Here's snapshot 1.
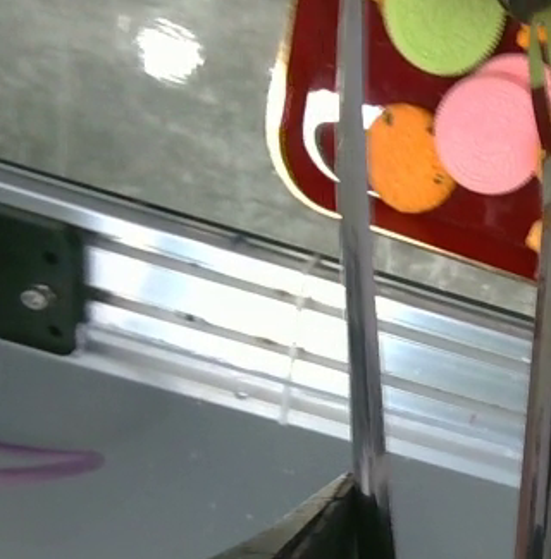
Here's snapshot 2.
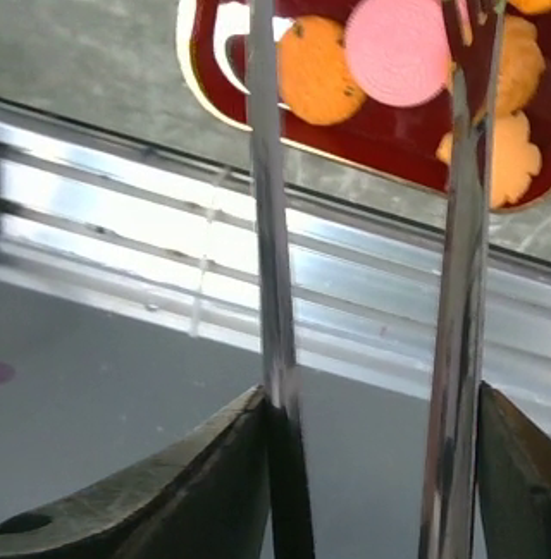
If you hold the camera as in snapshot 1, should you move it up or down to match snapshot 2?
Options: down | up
down
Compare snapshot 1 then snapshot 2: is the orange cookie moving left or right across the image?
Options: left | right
left
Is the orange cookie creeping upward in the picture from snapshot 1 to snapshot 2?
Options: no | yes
yes
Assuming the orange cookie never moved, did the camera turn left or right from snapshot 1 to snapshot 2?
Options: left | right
right
